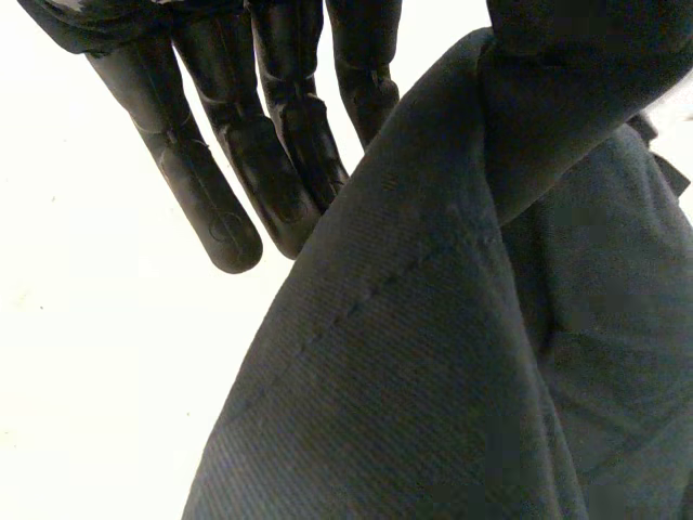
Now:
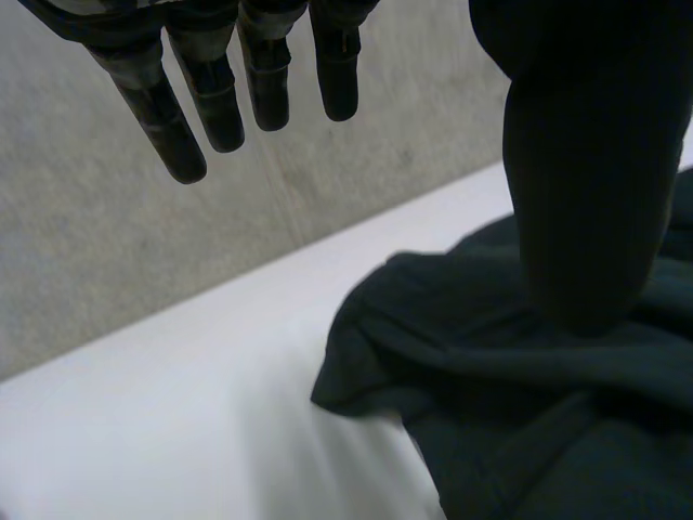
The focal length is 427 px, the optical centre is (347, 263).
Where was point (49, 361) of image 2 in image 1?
out of view
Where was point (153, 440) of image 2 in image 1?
out of view
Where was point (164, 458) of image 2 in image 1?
out of view
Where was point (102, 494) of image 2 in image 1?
out of view
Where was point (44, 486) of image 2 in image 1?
out of view
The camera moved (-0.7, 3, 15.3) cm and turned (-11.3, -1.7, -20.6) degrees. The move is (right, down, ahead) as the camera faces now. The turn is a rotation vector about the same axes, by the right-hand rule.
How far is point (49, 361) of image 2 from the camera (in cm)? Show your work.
Match in image 1: out of view, so can't triangulate
Depth ≈ 58.9 cm
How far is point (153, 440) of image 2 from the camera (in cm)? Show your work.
Match in image 1: out of view, so can't triangulate
Depth ≈ 40.4 cm
